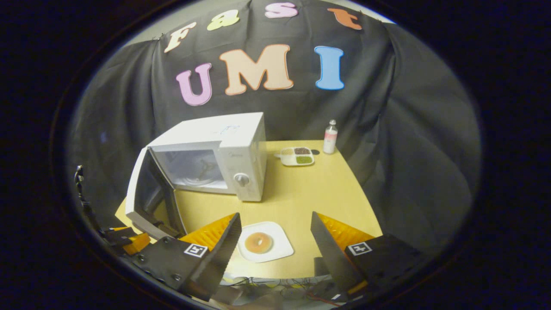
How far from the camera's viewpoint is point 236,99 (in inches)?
26.32

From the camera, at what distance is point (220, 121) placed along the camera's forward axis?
502mm

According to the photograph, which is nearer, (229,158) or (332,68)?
(229,158)

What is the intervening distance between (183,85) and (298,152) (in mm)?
838

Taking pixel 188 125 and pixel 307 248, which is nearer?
pixel 307 248

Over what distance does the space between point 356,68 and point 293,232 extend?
935 mm

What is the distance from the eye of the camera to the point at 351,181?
50.1 centimetres

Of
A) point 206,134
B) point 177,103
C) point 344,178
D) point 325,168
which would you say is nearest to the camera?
point 206,134

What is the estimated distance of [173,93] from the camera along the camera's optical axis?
0.611 m

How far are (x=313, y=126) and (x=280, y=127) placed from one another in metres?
0.194

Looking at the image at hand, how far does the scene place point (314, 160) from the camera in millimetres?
654

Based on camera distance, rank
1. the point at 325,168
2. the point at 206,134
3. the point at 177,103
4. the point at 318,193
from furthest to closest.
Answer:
the point at 177,103 > the point at 325,168 > the point at 318,193 > the point at 206,134

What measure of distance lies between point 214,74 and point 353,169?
3.797 ft

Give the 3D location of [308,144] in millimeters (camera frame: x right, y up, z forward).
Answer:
(197, 92, 799)

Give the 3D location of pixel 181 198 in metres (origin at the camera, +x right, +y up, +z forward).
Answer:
(-0.398, -0.195, 0.467)

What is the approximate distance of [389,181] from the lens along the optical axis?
638 mm

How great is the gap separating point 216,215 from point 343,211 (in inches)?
16.99

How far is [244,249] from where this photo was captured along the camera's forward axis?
29.4 centimetres

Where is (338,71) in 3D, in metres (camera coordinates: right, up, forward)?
(0.345, 0.537, 0.549)

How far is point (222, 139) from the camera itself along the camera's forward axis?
348 millimetres

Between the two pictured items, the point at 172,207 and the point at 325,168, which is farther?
the point at 325,168

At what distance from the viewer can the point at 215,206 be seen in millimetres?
444

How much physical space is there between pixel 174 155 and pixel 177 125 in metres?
0.178
